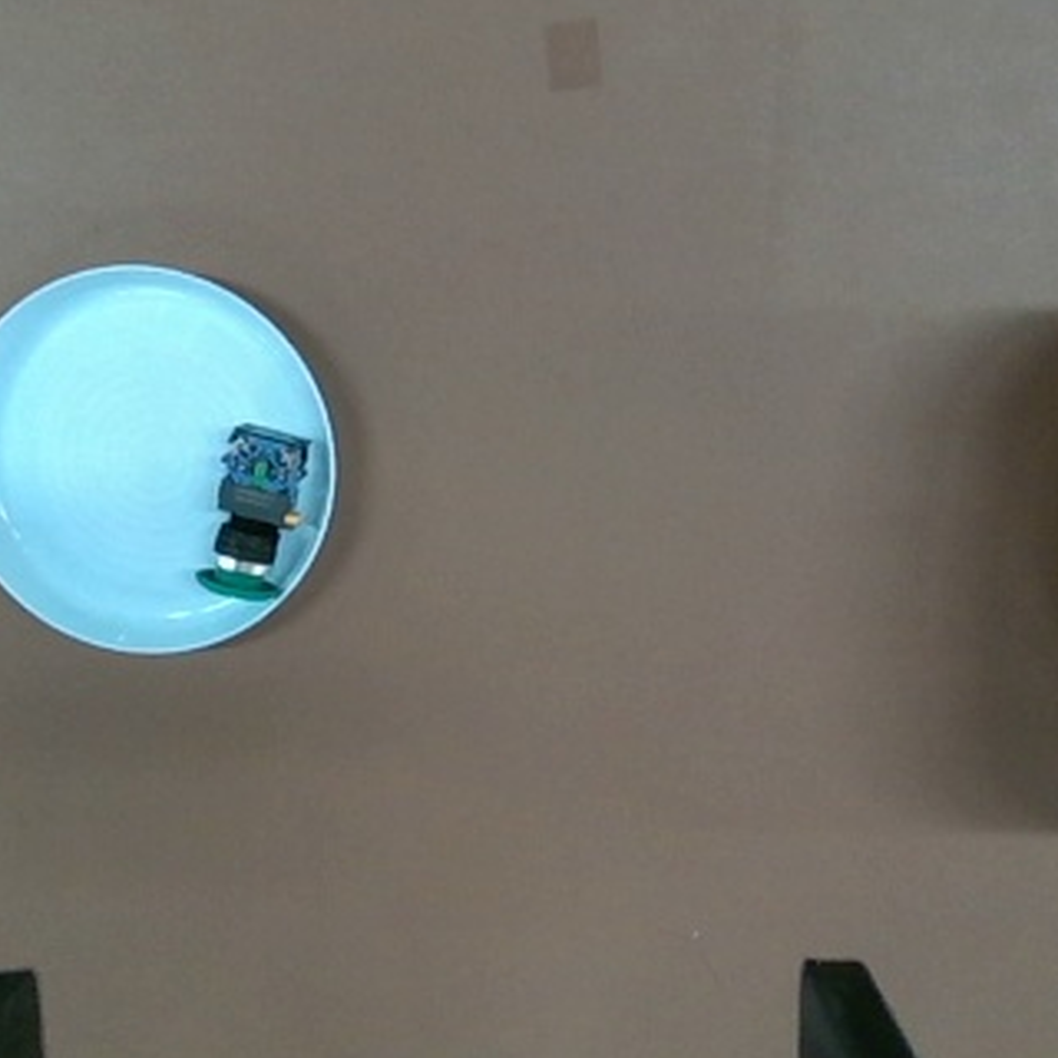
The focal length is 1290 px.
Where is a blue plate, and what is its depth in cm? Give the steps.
Location: (107, 391)
Edges: (140, 266), (140, 652)
Apparent size = 652 - 266 = 386 px
Real size ≈ 18.4 cm
Depth = focal length · real size / apparent size = 1290 · 18.4 / 386 = 61.5 cm
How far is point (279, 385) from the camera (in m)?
0.60
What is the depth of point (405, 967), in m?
0.66
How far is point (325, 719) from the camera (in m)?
0.64
